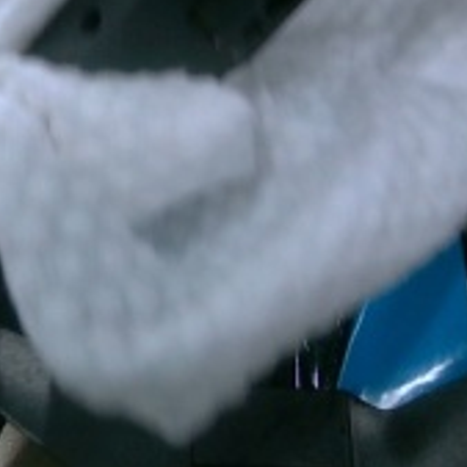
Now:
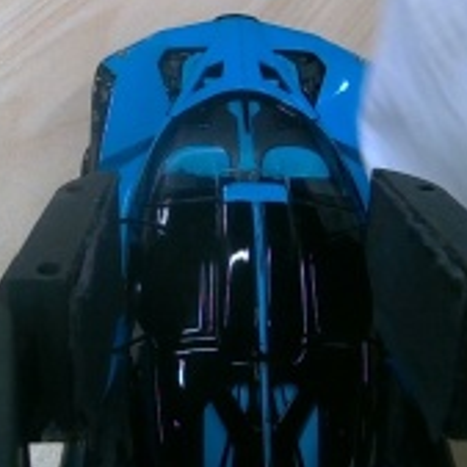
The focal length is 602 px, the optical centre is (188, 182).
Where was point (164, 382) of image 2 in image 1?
moved
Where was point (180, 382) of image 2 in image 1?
moved
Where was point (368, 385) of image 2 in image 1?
moved
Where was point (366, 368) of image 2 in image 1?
moved
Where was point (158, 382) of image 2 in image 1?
moved
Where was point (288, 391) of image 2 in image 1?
moved
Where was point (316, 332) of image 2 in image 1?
moved
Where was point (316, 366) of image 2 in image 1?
moved
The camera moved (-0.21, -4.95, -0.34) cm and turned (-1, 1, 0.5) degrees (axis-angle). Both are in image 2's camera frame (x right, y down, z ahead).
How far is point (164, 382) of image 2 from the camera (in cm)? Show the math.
Match in image 1: it moved, so can't triangulate
Depth ≈ 8.3 cm
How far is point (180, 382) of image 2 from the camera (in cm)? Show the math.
Match in image 1: it moved, so can't triangulate
Depth ≈ 8.3 cm
